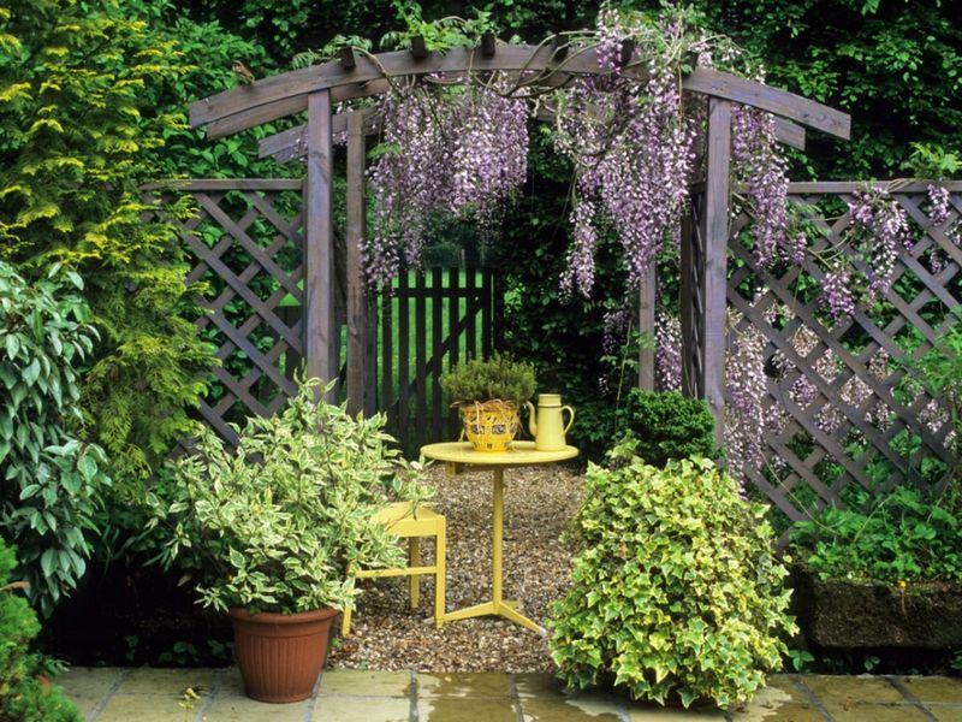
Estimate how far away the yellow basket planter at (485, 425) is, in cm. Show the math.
Edge pixels: (461, 421), (519, 421)
Real size ≈ 24.2 cm
Size in the image = 519 − 461 = 58 px
Focal length ≈ 1130 px
Depth = focal length × real size / size in the image = 1130 × 24.2 / 58 = 471.5 cm
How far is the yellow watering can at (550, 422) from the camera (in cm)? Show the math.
Edge pixels: (550, 393), (550, 451)
Real size ≈ 24.6 cm
Size in the image = 451 − 393 = 58 px
Depth = focal length × real size / size in the image = 1130 × 24.6 / 58 = 479.3 cm
